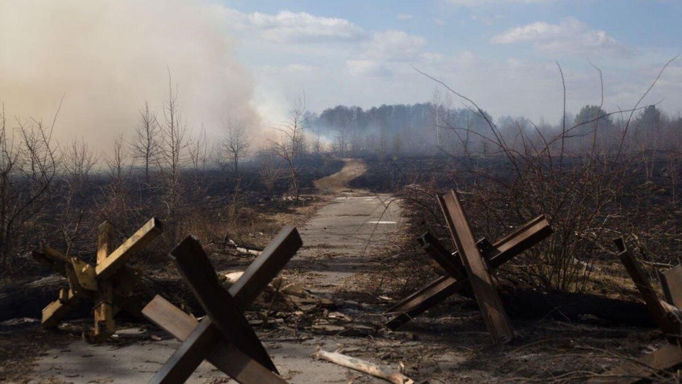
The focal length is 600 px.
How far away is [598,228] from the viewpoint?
23.8ft

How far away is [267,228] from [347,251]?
5.02m

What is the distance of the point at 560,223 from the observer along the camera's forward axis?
7344 mm

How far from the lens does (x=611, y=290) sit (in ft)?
25.9

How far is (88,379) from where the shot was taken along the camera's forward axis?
4984 millimetres

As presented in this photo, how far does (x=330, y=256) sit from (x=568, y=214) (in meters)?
6.01

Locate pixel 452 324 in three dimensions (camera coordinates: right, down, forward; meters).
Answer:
(1.16, 1.38, 6.25)

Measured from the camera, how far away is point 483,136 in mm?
6781

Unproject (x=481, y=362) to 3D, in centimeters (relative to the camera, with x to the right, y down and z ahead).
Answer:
(117, 142, 501)

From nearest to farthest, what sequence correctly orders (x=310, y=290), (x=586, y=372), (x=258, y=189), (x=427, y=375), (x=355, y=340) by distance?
(x=586, y=372), (x=427, y=375), (x=355, y=340), (x=310, y=290), (x=258, y=189)

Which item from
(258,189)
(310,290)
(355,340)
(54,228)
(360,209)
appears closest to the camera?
(355,340)

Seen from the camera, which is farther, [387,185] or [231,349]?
[387,185]

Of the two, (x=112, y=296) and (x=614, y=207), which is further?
(x=614, y=207)

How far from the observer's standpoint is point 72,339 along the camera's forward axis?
6.06 meters

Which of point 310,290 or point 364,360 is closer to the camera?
point 364,360

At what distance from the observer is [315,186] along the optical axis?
38.9m

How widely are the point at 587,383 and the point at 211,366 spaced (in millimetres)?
2998

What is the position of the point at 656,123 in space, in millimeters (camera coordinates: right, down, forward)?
(31283, -6814, 59406)

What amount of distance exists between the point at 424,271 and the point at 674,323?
4431 mm

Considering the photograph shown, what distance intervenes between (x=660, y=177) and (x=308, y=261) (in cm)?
2545

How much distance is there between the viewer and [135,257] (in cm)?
1045

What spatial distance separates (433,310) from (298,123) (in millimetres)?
29199

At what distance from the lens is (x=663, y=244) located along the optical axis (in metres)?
8.86
